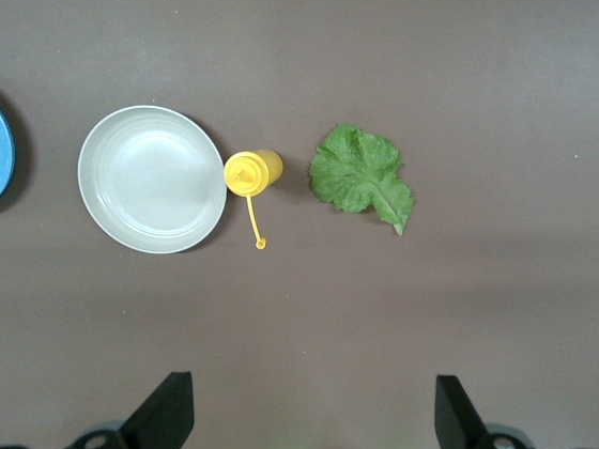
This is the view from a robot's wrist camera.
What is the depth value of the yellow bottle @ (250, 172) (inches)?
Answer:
around 17 in
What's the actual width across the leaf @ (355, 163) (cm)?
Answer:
around 14 cm
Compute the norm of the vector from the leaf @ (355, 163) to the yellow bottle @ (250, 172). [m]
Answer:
around 0.18 m
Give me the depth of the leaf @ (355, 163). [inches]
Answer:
around 22 in
